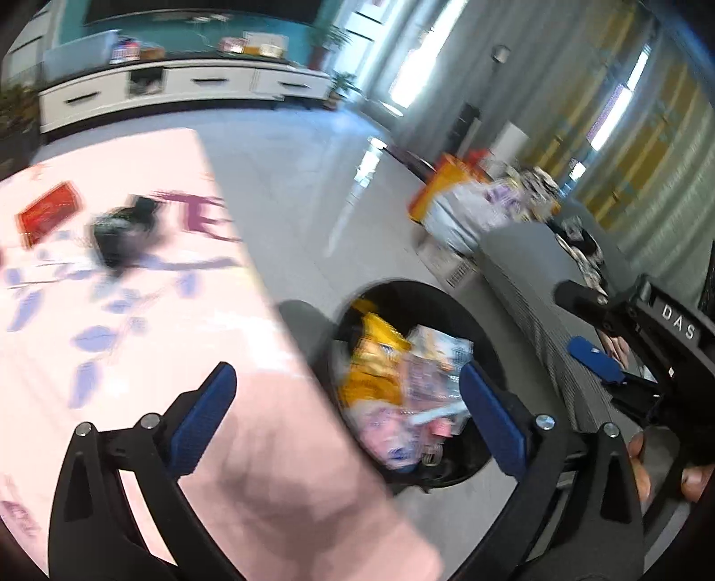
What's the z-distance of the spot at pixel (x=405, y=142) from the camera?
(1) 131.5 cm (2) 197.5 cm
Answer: (2) 197.5 cm
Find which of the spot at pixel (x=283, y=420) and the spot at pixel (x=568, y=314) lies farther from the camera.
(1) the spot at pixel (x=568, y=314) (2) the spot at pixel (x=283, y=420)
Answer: (1) the spot at pixel (x=568, y=314)
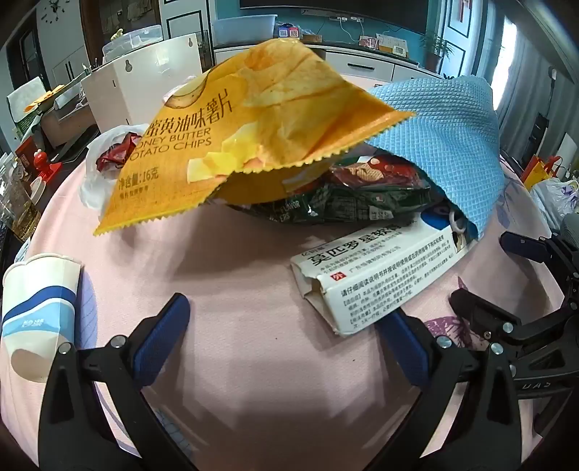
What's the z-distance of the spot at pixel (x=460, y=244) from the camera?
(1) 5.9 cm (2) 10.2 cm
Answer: (2) 10.2 cm
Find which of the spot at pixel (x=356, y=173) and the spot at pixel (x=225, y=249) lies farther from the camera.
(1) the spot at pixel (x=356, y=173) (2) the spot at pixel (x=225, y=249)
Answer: (2) the spot at pixel (x=225, y=249)
